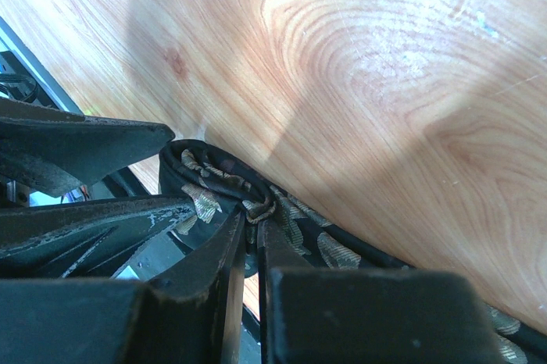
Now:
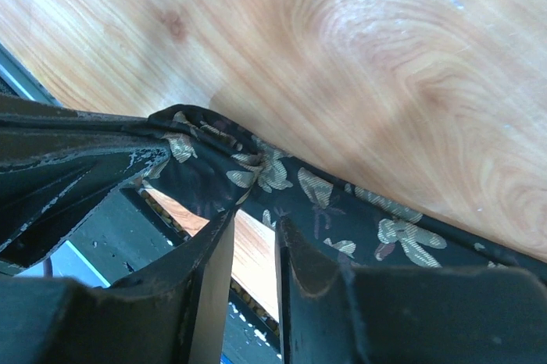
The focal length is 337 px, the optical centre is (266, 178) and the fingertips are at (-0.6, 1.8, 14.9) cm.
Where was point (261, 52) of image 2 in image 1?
[257, 92]
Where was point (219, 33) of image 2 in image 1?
[215, 72]
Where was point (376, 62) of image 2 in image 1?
[383, 107]
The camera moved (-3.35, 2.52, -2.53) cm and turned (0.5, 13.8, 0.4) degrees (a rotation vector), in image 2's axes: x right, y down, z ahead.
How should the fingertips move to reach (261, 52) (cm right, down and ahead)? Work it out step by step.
Same point in image 1: (257, 92)
Lens distortion: small
Corrected for the turn = (257, 92) rotated by (-0.5, -13.8, -0.4) degrees = (173, 92)
Shift in x = 173 − 261 = -88 px
Pixels from centre = 173 − 266 = -93 px
Depth = (focal length × move right − pixels from centre × move ahead) / shift = (337 × (-3.35) − (-93) × (-2.53)) / (-88) = (-1128.95 − 235.29) / (-88) = -1364.24 / (-88) = 15.5 cm
Right of the camera = (x − centre x) × depth / focal length = (261 − 266) × 15.5 / 337 = -0.2 cm
Down from the camera = (y − centre y) × depth / focal length = (52 − 178) × 15.5 / 337 = -5.8 cm
From the fingertips = (right, down, depth) − fingertips = (-0.2, -5.8, 15.5) − (-0.6, 1.8, 14.9) = (0.4, -7.6, 0.6) cm
Between the fingers? no
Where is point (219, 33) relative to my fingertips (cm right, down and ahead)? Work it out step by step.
Same point in image 1: (215, 72)
Lens distortion: small
Corrected for the turn = (215, 72) rotated by (-0.5, -13.8, -0.4) degrees = (127, 69)
Shift in x = 127 − 219 = -92 px
Pixels from centre = 127 − 266 = -139 px
Depth = (focal length × move right − pixels from centre × move ahead) / shift = (337 × (-3.35) − (-139) × (-2.53)) / (-92) = (-1128.95 − 351.67) / (-92) = -1480.62 / (-92) = 16.1 cm
Right of the camera = (x − centre x) × depth / focal length = (219 − 266) × 16.1 / 337 = -2.2 cm
Down from the camera = (y − centre y) × depth / focal length = (33 − 178) × 16.1 / 337 = -6.9 cm
From the fingertips = (right, down, depth) − fingertips = (-2.2, -6.9, 16.1) − (-0.6, 1.8, 14.9) = (-1.6, -8.7, 1.2) cm
Between the fingers? no
